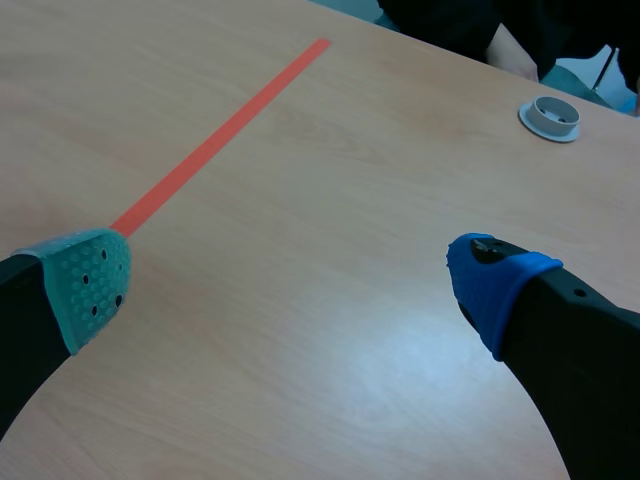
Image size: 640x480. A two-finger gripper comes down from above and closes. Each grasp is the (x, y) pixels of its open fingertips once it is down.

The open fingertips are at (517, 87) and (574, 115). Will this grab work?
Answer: No

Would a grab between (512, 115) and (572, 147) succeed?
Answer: No

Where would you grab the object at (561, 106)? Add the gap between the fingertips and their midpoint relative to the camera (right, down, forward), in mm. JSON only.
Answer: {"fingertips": [[521, 104], [579, 135]], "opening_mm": 81, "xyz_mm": [291, -154, 502]}

